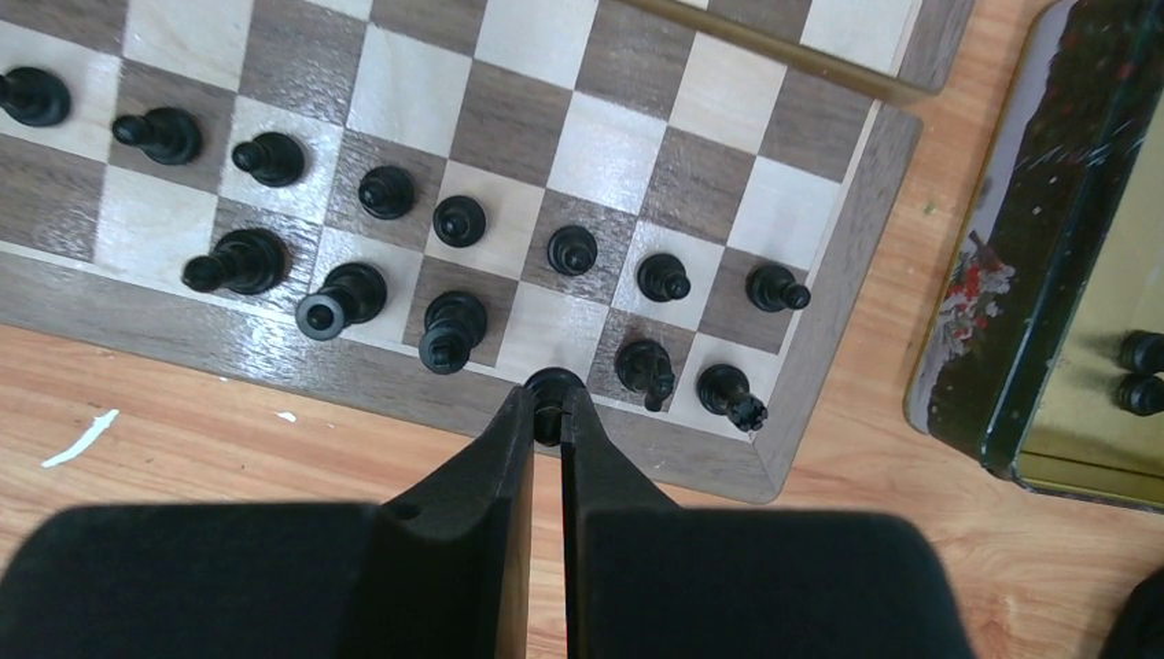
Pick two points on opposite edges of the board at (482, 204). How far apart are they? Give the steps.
True size: about 24.4 cm
Endpoints: (74, 108), (857, 293)
Size in pixels = sqrt((857 - 74)^2 + (293 - 108)^2) = 805 px
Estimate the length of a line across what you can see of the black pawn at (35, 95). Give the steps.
True size: about 1.5 cm
Endpoints: (35, 69), (35, 126)
Size in pixels = 126 - 69 = 57 px
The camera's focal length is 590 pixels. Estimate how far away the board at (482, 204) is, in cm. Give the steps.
Depth = focal length * true size / size in pixels = 590 * 24.4 / 805 = 17.9 cm
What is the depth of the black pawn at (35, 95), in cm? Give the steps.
Depth = focal length * true size / size in pixels = 590 * 1.5 / 57 = 15.5 cm
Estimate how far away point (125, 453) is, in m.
0.21
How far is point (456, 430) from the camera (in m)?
0.20
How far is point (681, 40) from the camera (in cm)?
17.6
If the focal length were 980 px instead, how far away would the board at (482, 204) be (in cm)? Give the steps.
Depth = focal length * true size / size in pixels = 980 * 24.4 / 805 = 29.7 cm
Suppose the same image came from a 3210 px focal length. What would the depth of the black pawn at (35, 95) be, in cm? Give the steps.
Depth = focal length * true size / size in pixels = 3210 * 1.5 / 57 = 84.5 cm
